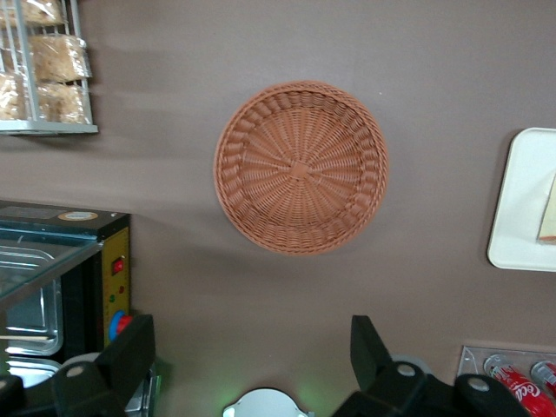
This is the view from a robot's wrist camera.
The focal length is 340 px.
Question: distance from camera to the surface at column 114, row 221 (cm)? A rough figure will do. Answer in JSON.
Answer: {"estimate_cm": 58}

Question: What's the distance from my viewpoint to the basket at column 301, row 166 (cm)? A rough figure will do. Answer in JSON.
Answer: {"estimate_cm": 61}

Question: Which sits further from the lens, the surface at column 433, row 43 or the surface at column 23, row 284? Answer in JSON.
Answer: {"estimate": "surface at column 433, row 43"}

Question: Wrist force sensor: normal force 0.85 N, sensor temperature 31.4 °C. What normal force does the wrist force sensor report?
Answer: The wrist force sensor reports a normal force of 0.85 N.

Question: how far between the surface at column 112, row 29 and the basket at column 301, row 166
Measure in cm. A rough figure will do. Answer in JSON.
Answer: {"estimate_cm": 40}

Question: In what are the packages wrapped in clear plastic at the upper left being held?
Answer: In a wire rack

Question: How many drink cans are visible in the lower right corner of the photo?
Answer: Two cans

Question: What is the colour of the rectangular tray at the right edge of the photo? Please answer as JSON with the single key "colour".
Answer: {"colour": "white"}

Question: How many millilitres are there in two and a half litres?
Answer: There are 2500 millilitres in two and a half litres.

